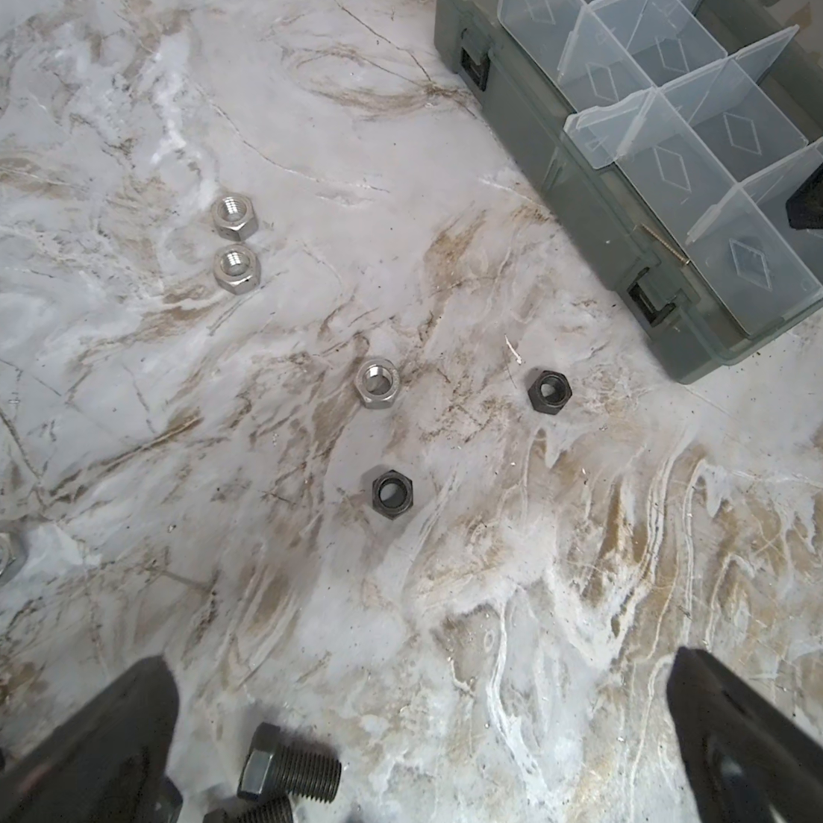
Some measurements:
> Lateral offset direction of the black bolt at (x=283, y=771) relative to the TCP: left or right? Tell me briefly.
Easy: left.
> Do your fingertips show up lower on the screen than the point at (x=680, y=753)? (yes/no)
No.
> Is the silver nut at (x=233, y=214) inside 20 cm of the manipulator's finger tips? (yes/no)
No
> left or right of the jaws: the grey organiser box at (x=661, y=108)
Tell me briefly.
Confirmed: right.
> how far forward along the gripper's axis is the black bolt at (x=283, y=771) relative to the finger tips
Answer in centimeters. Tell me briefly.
6.3 cm.
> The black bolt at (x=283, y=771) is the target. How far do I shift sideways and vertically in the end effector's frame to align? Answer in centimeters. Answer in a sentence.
It's 5.8 cm left and 13.4 cm down in the gripper's frame.
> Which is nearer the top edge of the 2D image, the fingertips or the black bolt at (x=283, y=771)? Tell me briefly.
The fingertips are closer to the top edge than the black bolt at (x=283, y=771).
